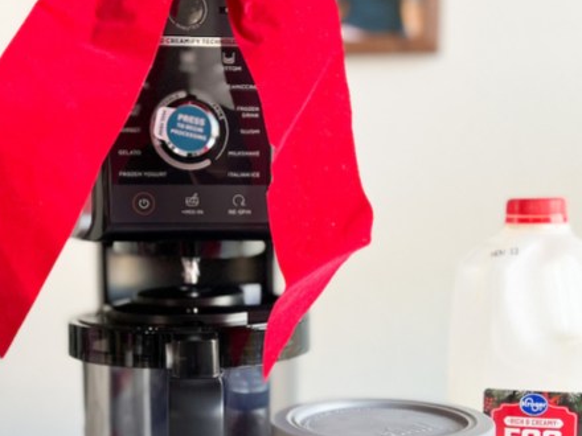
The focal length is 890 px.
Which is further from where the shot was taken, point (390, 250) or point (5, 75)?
point (390, 250)

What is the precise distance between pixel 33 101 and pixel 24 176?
0.04m

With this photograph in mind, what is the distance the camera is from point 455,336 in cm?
62

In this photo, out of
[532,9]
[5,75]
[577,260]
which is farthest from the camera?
[532,9]

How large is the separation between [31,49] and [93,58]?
0.03m

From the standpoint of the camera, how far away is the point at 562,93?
1254 millimetres

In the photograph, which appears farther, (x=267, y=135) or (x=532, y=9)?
(x=532, y=9)

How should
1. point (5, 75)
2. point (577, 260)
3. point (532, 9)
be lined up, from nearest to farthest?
point (5, 75), point (577, 260), point (532, 9)

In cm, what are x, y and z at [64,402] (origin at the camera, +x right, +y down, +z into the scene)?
(-35, 29, 136)

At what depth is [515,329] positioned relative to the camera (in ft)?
1.98

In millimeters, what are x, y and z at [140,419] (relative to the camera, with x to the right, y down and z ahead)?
(-103, 139, 605)

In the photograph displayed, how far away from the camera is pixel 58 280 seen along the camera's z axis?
4.40 feet

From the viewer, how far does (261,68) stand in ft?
1.64

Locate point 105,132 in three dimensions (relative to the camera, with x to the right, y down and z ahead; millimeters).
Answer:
(-104, -48, 496)

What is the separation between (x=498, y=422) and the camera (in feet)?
1.95

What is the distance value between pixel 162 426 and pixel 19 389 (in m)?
0.84

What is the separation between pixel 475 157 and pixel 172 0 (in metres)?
0.80

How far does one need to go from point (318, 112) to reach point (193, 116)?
9 centimetres

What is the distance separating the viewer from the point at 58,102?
493mm

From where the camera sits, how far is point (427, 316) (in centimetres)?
129

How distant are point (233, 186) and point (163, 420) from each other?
17 cm

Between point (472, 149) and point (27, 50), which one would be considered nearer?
point (27, 50)

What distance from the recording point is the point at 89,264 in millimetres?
1346
